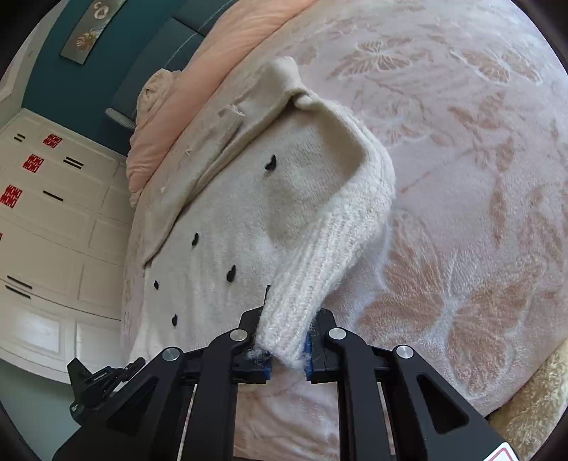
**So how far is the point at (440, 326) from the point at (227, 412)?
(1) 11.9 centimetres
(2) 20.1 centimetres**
1

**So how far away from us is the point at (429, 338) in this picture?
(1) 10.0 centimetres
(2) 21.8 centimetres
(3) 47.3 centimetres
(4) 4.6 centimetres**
1

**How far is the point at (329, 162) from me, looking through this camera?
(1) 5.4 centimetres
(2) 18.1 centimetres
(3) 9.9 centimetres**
2

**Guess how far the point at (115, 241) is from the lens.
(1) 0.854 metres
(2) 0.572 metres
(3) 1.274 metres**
3

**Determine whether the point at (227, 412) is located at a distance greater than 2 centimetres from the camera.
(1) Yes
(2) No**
1

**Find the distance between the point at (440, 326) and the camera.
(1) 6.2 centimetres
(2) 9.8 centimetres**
2

